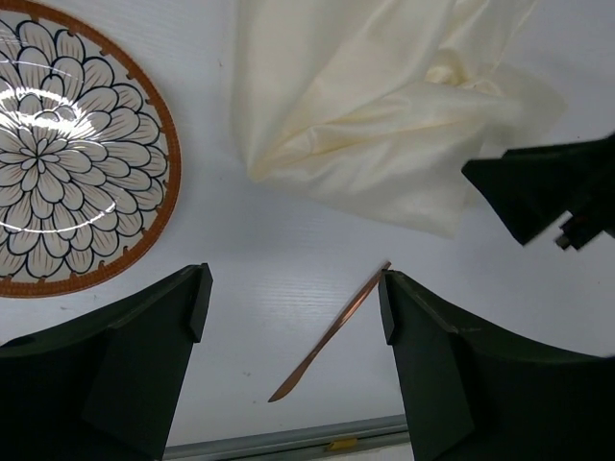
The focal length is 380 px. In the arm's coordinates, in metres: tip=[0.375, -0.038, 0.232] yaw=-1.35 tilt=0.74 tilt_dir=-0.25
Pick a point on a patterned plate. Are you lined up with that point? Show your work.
Patterned plate: at (90, 167)
Going straight down, the gripper lands at: (210, 200)
Gap right in the image: about -0.093 m
Gap up in the image: about 0.031 m
Image right, in the arm's axes = (cos(yaw), sin(yaw)) = (cos(-1.35), sin(-1.35)) = (0.219, -0.976)
Image up, in the arm's axes = (-sin(yaw), cos(yaw)) = (0.976, 0.219)
Move = gap right * image right + gap up * image up = -0.093 * (0.219, -0.976) + 0.031 * (0.976, 0.219) = (0.010, 0.098) m
Goal = tip + move = (0.375, -0.038) + (0.010, 0.098) = (0.385, 0.060) m
Distance to move = sqrt(0.010^2 + 0.098^2) = 0.099 m
Lined up (within 0.02 m)? 0.099 >= 0.02, so no
